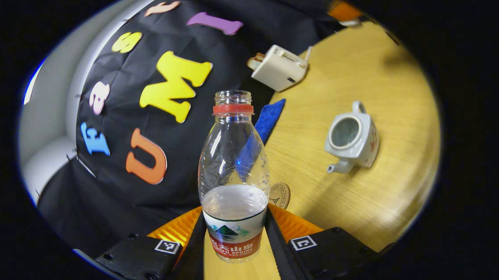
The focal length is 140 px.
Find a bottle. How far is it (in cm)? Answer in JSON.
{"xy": [233, 179], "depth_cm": 9.2}
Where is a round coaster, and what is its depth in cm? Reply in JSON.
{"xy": [278, 199], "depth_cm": 25.8}
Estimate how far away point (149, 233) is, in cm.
54.0
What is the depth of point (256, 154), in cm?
9.8
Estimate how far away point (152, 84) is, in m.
0.518
